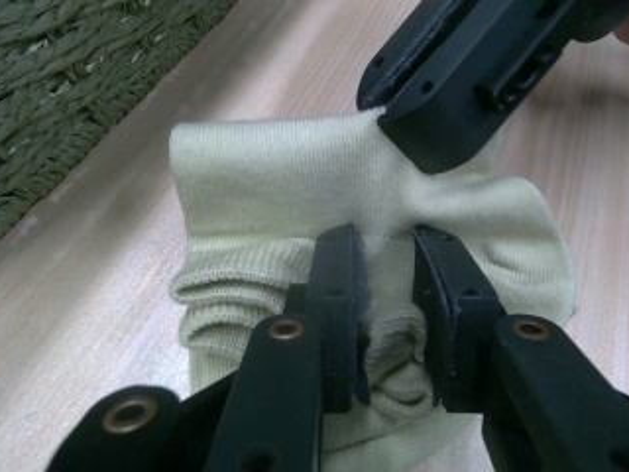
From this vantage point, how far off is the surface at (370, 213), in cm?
Approximately 9 cm.
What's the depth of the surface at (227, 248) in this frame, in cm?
Approximately 9 cm.
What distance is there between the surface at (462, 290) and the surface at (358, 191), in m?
Approximately 0.03 m.
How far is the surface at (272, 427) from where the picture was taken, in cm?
Approximately 5 cm.
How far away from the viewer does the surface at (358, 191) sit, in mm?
Approximately 88 mm.
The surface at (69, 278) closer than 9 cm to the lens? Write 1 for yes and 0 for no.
0
